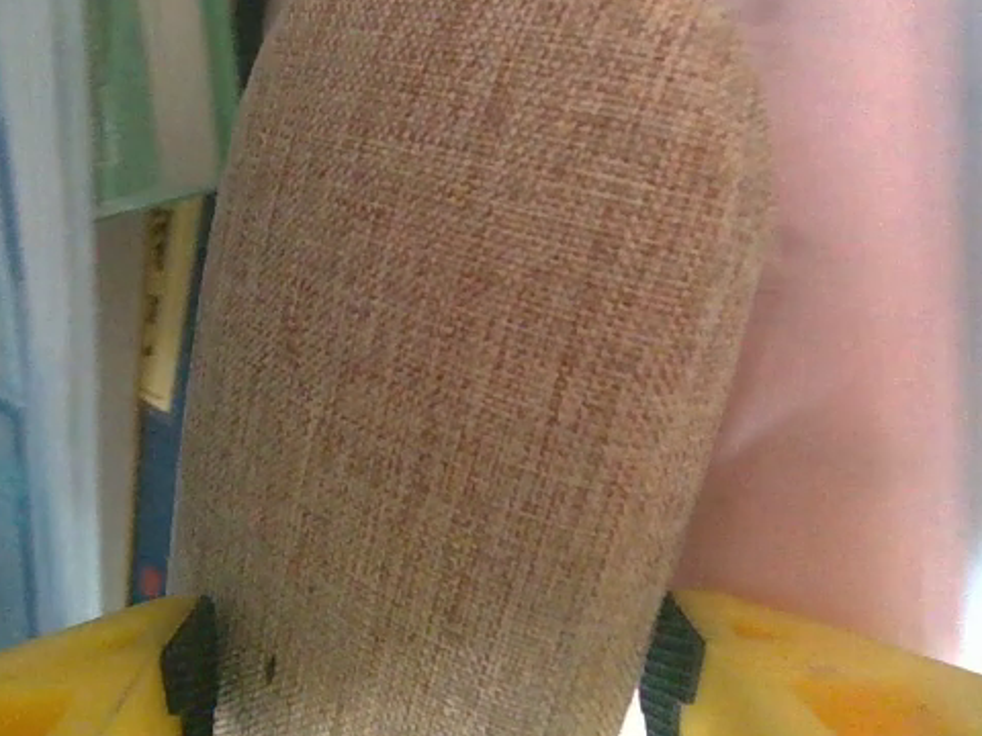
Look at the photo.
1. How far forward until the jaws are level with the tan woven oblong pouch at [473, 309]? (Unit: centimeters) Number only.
0.5
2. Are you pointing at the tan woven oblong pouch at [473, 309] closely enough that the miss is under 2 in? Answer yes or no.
Yes
